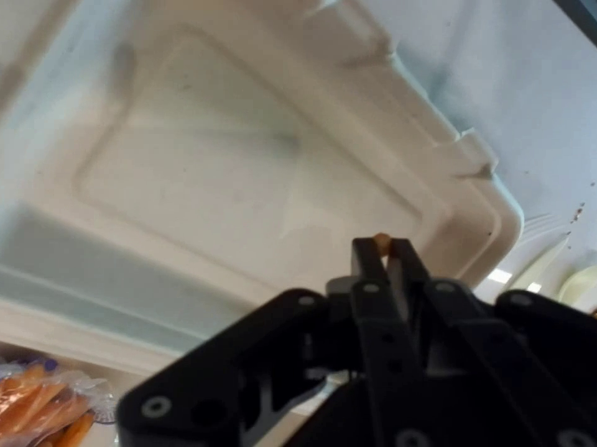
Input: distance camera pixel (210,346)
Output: 10.1cm.
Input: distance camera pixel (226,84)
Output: 17.8cm.
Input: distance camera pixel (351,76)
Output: 18.4cm.
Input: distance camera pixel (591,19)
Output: 24.2cm.
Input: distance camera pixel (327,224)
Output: 23.5cm.
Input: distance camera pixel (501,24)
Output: 21.4cm.
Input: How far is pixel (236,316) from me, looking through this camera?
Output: 24.0cm.
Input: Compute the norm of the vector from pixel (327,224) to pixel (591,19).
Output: 17.7cm.
